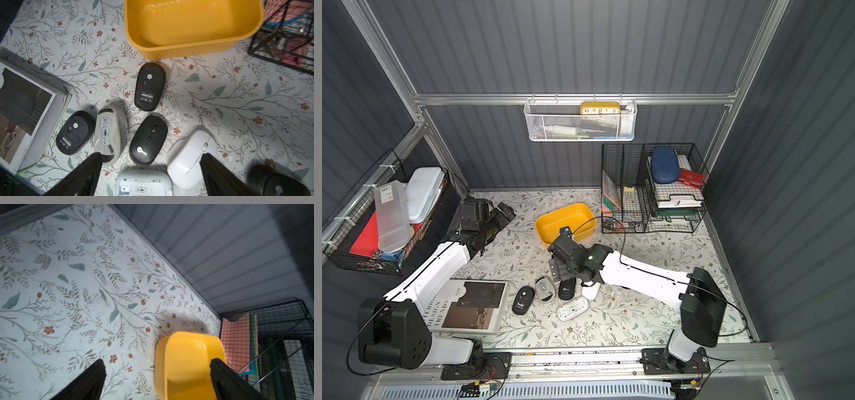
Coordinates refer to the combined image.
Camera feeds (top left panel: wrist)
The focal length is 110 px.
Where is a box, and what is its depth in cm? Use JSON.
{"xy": [192, 25], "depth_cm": 26.5}
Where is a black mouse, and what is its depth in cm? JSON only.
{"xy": [149, 140], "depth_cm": 21.7}
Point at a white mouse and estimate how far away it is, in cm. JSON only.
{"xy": [192, 159], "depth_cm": 20.2}
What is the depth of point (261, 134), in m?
0.220
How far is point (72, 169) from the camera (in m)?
0.251
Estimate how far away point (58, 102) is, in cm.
25.5
